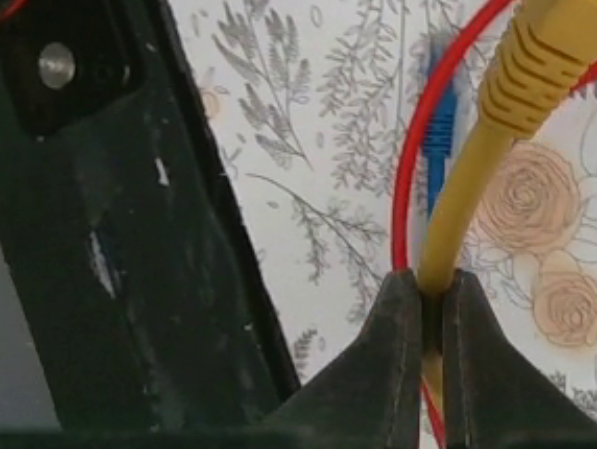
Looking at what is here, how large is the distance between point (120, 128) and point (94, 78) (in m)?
0.02

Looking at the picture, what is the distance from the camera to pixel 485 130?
0.350 feet

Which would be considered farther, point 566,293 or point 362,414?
point 566,293

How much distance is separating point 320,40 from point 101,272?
0.488ft

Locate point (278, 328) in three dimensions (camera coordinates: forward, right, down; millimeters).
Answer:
(341, -7, 42)

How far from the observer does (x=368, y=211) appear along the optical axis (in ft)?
1.02

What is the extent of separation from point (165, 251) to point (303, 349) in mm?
77

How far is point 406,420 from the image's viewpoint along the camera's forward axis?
86 mm

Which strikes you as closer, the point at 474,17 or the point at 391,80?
the point at 474,17

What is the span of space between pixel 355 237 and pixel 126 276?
0.381 feet

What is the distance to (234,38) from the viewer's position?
33.4 centimetres

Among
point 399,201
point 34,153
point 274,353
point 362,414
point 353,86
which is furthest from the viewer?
point 34,153

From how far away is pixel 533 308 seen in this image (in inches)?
11.05

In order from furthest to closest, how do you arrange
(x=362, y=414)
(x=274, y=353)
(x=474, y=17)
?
1. (x=274, y=353)
2. (x=474, y=17)
3. (x=362, y=414)

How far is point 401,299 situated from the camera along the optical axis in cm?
12.5

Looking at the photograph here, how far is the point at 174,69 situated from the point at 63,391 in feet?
0.52

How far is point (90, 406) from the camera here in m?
0.40

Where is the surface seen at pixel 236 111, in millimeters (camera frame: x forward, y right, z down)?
(337, -24, -45)

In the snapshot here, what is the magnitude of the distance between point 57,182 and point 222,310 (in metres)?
0.10

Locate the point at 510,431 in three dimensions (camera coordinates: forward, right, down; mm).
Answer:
(77, 20, 20)

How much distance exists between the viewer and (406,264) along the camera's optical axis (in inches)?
11.35

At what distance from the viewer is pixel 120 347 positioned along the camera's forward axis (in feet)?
1.26
